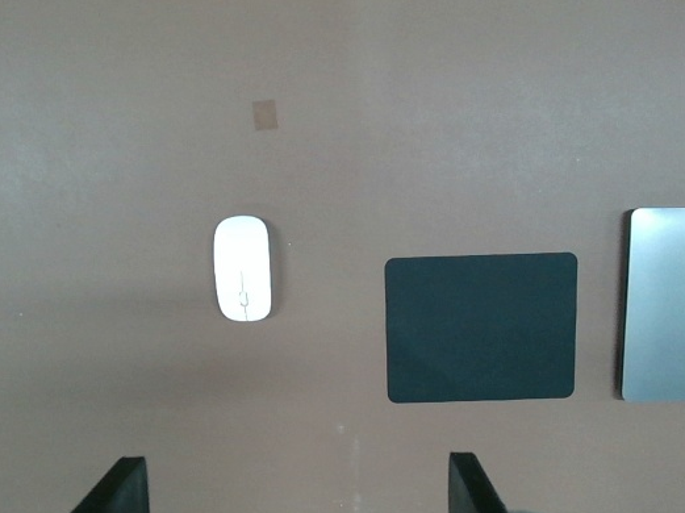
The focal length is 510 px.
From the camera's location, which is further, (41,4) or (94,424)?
(94,424)

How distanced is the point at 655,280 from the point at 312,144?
0.393 m

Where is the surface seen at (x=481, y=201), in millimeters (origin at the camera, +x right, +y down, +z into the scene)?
(147, -57, 542)

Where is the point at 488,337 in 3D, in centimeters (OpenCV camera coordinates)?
(15.9, 8.8, 55.6)

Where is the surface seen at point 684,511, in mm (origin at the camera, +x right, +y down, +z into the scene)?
(392, 292, 579)

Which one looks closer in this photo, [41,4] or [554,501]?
[41,4]

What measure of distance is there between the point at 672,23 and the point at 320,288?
449 mm

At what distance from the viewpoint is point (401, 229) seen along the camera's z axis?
1.787 feet

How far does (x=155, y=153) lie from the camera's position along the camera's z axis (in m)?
0.536

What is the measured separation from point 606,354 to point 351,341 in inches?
11.05

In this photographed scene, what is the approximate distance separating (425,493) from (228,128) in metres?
0.461

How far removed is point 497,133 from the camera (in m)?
0.534

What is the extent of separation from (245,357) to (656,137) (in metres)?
0.494

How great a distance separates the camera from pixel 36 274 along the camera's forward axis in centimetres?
54.8

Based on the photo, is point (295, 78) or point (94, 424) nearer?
point (295, 78)

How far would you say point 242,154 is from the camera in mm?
536

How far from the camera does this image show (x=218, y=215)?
1.782ft

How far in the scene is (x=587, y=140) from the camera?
535mm

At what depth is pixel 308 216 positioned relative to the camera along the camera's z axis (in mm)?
543

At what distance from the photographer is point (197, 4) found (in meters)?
0.520

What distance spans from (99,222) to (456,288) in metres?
0.391
